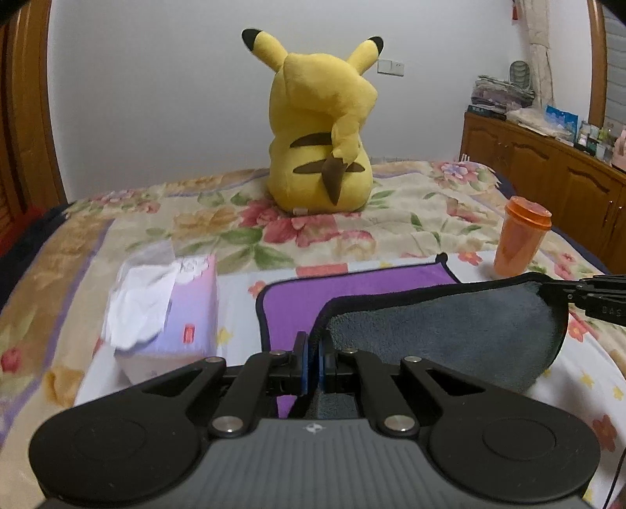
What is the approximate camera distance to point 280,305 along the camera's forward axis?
348 mm

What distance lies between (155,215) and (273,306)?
0.440 m

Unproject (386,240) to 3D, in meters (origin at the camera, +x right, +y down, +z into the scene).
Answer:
(0.131, -0.056, 0.534)

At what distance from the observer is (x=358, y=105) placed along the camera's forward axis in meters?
0.484

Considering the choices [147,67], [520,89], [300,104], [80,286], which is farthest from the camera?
[520,89]

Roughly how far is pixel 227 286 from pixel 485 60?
6.912 ft

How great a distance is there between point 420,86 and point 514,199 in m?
1.474

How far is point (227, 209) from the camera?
24.95 inches

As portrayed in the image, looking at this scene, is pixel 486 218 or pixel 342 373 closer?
pixel 342 373

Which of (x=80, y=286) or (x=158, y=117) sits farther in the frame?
(x=158, y=117)

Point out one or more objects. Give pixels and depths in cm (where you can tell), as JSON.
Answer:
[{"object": "bed", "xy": [391, 238], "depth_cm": 54.1}, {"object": "tissue box", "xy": [172, 314], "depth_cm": 24.3}, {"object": "grey underside", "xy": [450, 333]}, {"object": "wooden cabinet", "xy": [548, 176], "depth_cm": 104.9}, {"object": "yellow plush toy", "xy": [321, 137], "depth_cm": 53.9}, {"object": "orange lidded cup", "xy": [520, 235], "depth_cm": 34.6}]

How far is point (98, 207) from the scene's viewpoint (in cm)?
58.1

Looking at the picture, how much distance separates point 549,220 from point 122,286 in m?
0.550

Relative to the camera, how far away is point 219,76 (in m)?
1.157

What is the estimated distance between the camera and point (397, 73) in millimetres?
1335

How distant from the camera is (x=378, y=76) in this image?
1.336m

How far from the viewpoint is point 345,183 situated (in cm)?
56.6

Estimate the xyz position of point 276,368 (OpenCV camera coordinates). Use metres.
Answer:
(-0.014, 0.034, 0.098)
